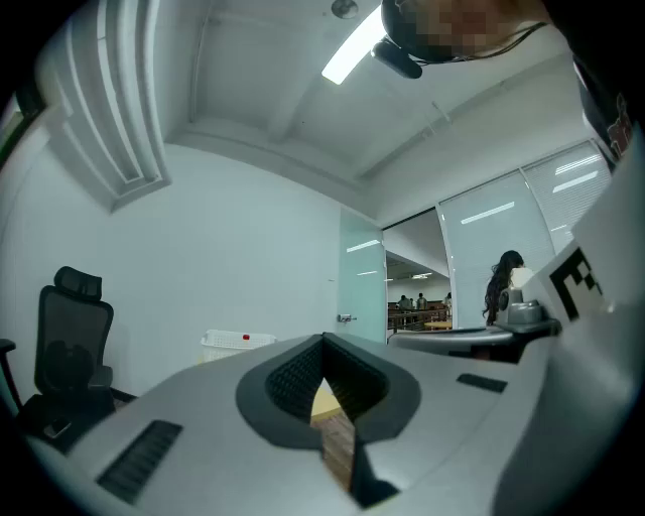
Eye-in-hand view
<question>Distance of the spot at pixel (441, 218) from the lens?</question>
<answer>The depth is 1.58 meters.</answer>
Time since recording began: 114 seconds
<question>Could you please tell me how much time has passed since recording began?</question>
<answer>114 seconds</answer>
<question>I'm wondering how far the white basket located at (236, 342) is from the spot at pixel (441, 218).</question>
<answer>Roughly 2.35 meters in a straight line.</answer>
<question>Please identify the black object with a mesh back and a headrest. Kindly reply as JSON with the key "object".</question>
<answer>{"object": "office chair"}</answer>
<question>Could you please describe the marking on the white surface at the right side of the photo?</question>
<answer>A black, blocky square pattern</answer>
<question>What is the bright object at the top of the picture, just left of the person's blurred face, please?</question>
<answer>It is a ceiling light.</answer>
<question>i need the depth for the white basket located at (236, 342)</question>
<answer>Somewhere near 0.69 meters.</answer>
